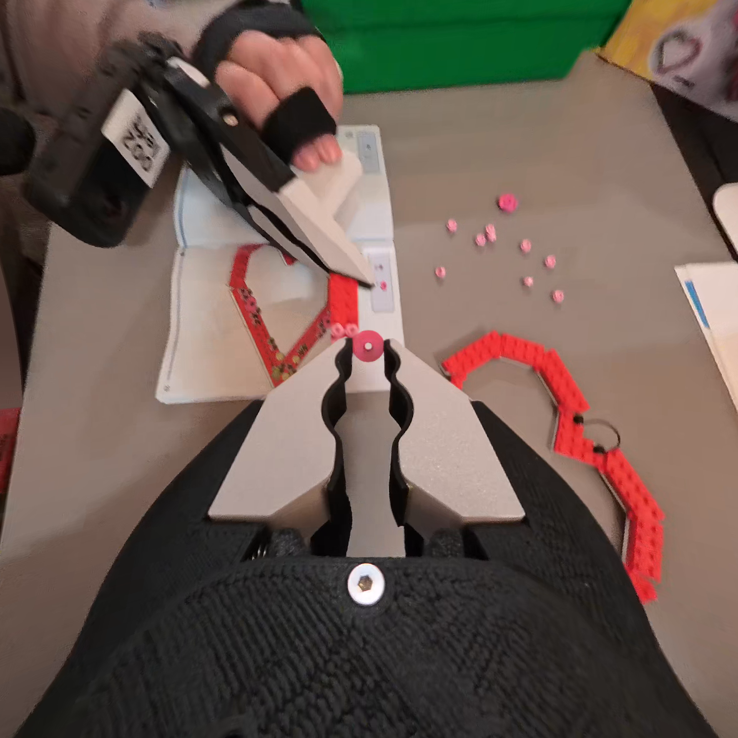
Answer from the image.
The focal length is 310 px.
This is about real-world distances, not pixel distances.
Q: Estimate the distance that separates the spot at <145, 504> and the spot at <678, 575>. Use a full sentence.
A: The direct distance between the spot at <145, 504> and the spot at <678, 575> works out to 34.5 cm.
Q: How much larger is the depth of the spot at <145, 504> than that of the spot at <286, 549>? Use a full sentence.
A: Relative to the spot at <286, 549>, the spot at <145, 504> is further back by 13.7 cm.
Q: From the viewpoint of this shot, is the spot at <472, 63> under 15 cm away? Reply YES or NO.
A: NO
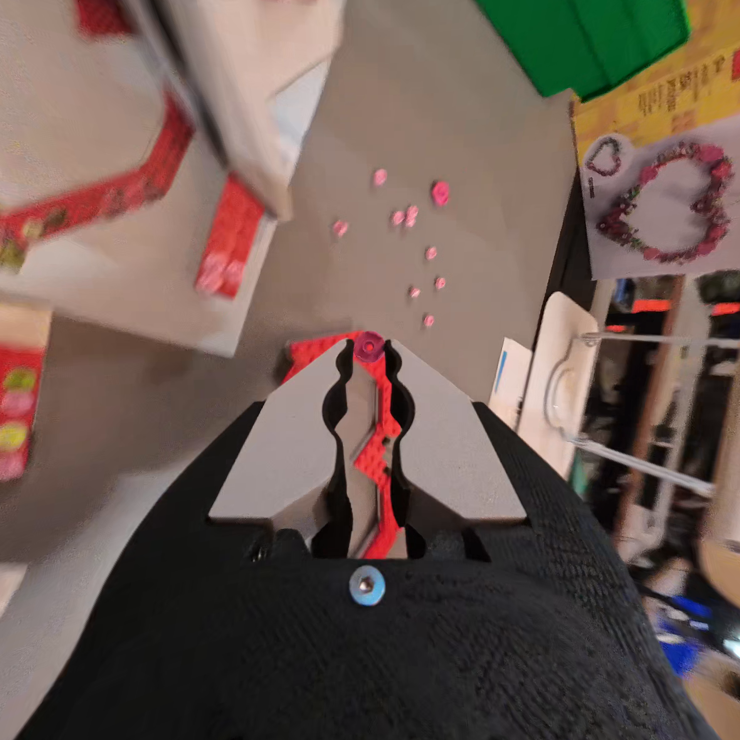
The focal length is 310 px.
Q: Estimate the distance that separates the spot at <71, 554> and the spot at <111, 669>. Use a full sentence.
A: The direct distance between the spot at <71, 554> and the spot at <111, 669> works out to 13.7 cm.
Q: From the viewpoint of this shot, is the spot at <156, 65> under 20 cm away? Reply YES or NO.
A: YES
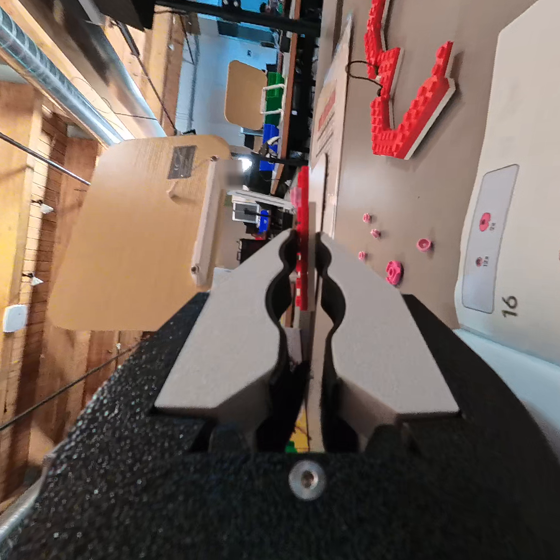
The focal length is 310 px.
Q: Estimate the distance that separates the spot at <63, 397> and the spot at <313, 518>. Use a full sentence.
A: The direct distance between the spot at <63, 397> and the spot at <313, 518> works out to 548.3 cm.
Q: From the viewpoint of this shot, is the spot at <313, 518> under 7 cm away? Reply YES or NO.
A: YES
